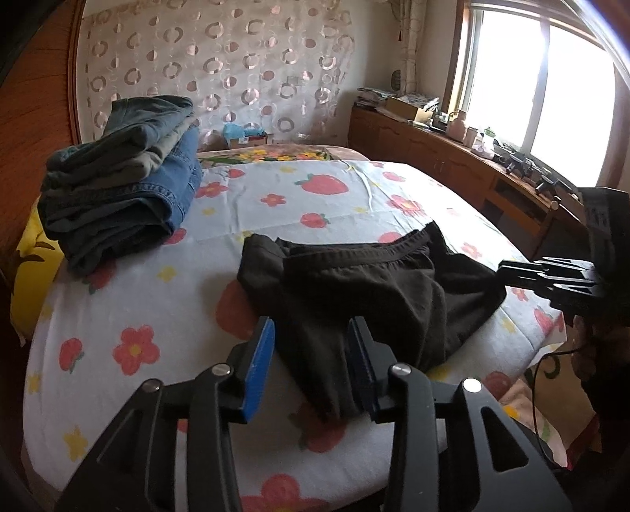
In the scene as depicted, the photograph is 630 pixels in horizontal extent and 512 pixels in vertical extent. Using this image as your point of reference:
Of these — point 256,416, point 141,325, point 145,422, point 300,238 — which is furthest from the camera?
point 300,238

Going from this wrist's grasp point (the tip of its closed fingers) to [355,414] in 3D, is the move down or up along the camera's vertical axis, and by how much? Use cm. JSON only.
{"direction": "down", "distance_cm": 6.1}

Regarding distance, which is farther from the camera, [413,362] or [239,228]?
[239,228]

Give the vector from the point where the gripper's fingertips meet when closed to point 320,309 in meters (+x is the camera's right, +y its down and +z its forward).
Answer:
(0.005, -0.004, 0.025)

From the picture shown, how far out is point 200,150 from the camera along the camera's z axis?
170.2 cm

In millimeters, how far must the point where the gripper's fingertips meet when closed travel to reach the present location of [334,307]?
29

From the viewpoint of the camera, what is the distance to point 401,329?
145 mm

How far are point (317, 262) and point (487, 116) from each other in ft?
6.787

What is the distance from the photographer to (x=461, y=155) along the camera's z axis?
3.810ft

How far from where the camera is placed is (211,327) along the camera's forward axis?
168 millimetres

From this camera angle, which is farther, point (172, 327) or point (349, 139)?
point (349, 139)

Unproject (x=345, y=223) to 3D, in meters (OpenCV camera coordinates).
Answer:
(0.039, -0.047, 0.292)

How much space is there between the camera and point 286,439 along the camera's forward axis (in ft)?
0.377

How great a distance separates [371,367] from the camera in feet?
0.256

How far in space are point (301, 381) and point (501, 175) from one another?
1.411 metres

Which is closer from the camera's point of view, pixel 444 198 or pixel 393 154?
pixel 444 198

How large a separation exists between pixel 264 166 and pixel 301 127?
178.7 centimetres

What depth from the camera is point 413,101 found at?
151.6cm

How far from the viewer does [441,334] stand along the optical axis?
152mm

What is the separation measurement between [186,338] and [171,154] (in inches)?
7.49

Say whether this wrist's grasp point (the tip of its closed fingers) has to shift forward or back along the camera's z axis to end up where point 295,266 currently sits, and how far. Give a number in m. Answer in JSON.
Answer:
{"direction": "forward", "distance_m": 0.033}

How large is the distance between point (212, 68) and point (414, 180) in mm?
1822

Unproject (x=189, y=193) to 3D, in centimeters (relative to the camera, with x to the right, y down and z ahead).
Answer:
(-15.6, -8.5, 26.9)

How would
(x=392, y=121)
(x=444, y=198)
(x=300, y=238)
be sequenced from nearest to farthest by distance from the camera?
1. (x=300, y=238)
2. (x=444, y=198)
3. (x=392, y=121)

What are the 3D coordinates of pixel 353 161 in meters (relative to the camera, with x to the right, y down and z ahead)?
(0.084, -0.210, 0.474)

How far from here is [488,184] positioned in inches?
41.36

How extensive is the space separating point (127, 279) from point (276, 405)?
18.3 cm
